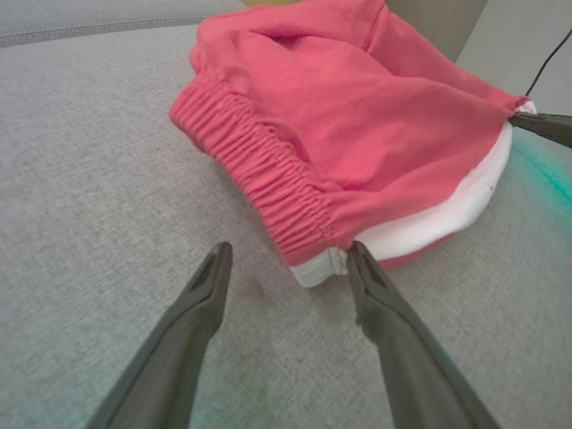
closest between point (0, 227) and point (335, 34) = point (0, 227)
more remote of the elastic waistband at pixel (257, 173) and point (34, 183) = point (34, 183)
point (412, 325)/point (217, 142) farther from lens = point (217, 142)
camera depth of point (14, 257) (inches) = 4
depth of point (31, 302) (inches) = 4
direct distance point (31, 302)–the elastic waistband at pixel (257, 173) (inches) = 3
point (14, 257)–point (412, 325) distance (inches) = 5
